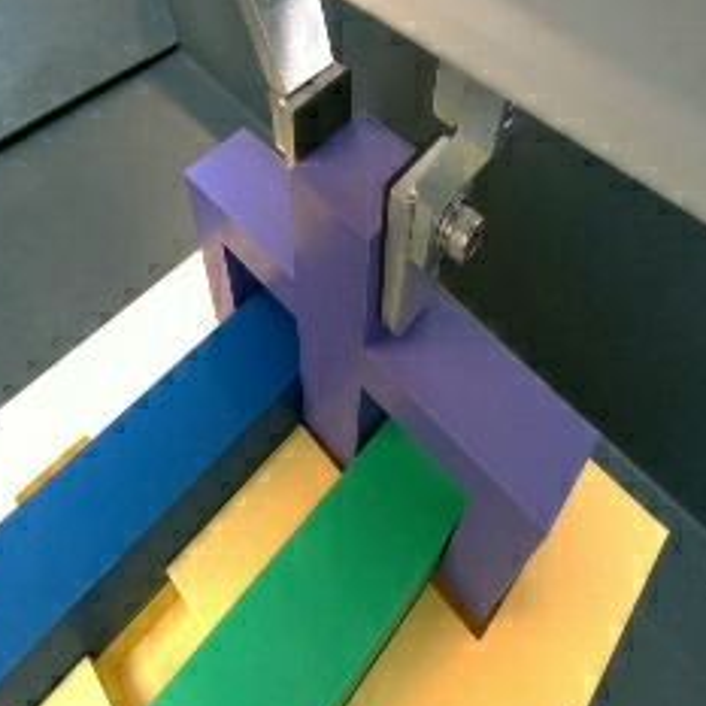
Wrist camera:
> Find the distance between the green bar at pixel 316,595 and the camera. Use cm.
Roughly 15 cm
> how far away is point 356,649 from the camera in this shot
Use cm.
Roughly 14 cm
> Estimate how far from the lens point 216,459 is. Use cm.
Roughly 17 cm
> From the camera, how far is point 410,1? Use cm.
Roughly 8 cm
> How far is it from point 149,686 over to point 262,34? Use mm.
Roughly 179 mm
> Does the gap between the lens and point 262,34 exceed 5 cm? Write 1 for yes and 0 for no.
1
